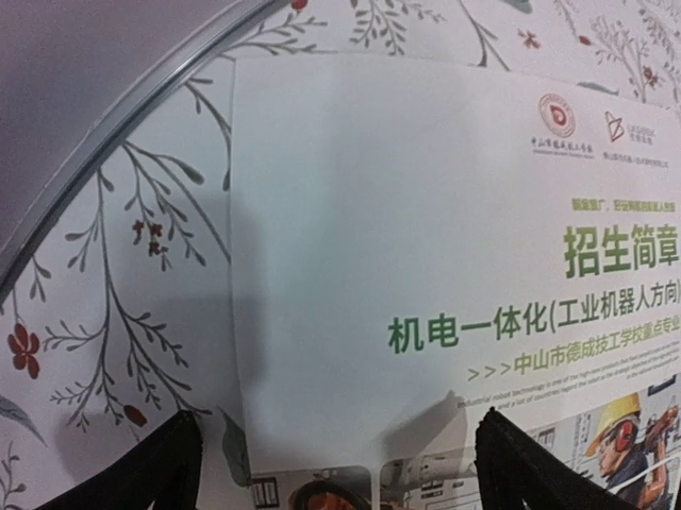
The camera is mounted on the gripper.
(1) Kindly provide the distance between the surface at column 265, row 277 and the surface at column 353, row 452. (Unit: mm)
Solution: 60 mm.
(2) Where along the depth axis is the surface at column 265, row 277, counting from the camera? (Unit: mm)
Solution: 101 mm.
(3) The surface at column 505, row 337 is how far from the camera? (Unit: mm)
Solution: 107 mm.
(4) Depth to the surface at column 67, row 205, please. (Unit: mm)
Solution: 96 mm.
(5) how far away is the surface at column 201, row 247 from the camera in this shot
(Unit: mm)
Solution: 100 mm.
(6) Can you measure the surface at column 198, row 462 to the surface at column 67, row 205? (Unit: mm)
Solution: 91 mm.
(7) So how far away from us is the surface at column 198, row 462 in this picture? (Unit: mm)
Solution: 89 mm.
